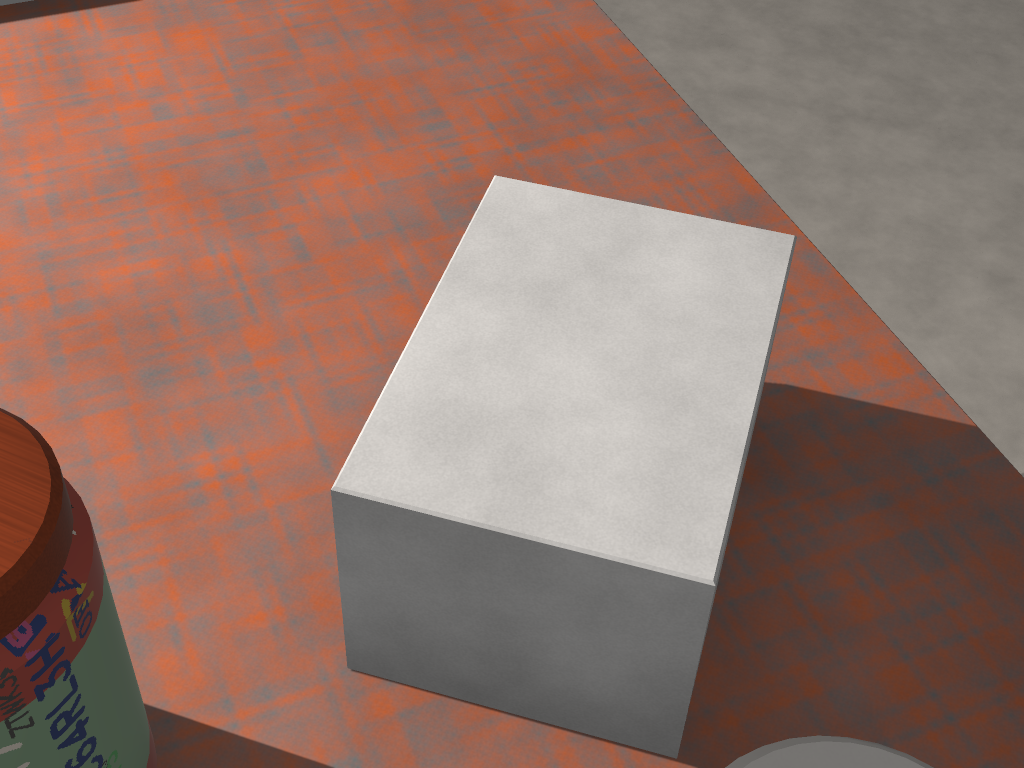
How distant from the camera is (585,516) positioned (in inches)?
12.92

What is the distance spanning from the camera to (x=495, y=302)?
38.3 centimetres

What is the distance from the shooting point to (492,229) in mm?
407

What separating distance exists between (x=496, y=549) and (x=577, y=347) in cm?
6.8

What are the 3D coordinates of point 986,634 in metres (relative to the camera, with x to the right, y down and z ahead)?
(0.140, 0.074, 0.403)

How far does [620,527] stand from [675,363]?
0.06 metres

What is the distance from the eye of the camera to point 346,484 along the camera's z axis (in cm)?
33.3

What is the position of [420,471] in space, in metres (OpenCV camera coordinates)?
(-0.023, 0.022, 0.337)

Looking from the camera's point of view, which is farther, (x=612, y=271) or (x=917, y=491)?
(x=917, y=491)

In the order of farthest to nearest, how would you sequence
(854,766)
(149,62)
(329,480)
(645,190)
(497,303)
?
(149,62), (645,190), (329,480), (497,303), (854,766)

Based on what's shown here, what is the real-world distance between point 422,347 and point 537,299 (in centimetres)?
3.8

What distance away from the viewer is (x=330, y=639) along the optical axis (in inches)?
15.52

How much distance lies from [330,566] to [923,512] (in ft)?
0.62

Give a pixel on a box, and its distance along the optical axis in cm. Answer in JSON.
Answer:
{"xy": [562, 462], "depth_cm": 34.1}

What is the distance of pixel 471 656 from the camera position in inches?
14.35

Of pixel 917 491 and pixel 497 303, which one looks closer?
pixel 497 303

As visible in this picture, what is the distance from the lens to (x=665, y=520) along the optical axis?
0.33 meters

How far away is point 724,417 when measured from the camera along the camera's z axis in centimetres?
35.4
